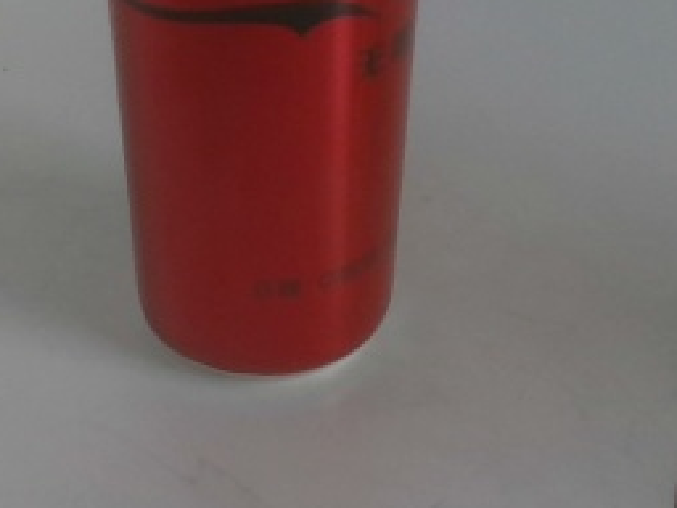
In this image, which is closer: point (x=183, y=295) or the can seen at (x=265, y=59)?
can seen at (x=265, y=59)
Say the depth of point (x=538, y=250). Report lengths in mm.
291
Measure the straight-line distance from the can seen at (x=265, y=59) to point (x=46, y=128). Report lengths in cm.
15.0
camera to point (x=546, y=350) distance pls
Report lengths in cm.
26.4
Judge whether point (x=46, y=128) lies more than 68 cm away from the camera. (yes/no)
No
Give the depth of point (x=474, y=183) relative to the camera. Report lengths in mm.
311
